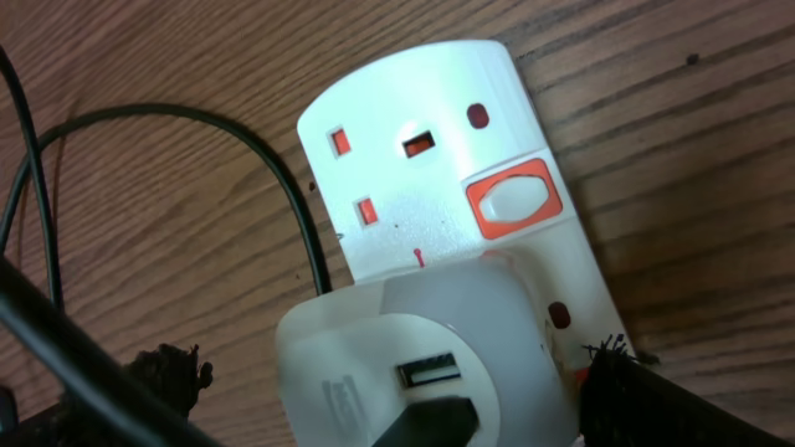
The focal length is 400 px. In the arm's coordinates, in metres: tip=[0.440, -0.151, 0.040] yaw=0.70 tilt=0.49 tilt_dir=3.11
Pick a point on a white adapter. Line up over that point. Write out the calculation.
White adapter: pixel (449, 200)
Where the gripper would land: (392, 369)
Offset right in the image ≈ 0.007 m
Offset up in the image ≈ 0.038 m
Image right, in the arm's axes = (cos(yaw), sin(yaw)) = (cos(0.70), sin(0.70)) = (0.765, 0.644)
Image up, in the arm's axes = (-sin(yaw), cos(yaw)) = (-0.644, 0.765)
Move = offset right · image right + offset up · image up = 0.007 · (0.765, 0.644) + 0.038 · (-0.644, 0.765) = (-0.019, 0.034) m
Goal = tip + move = (0.440, -0.151) + (-0.019, 0.034) = (0.421, -0.117) m
Length of the move = √((-0.019)² + 0.034²) = 0.039 m
Lined up before moving (within 0.02 m)? 0.039 ≥ 0.02, so no
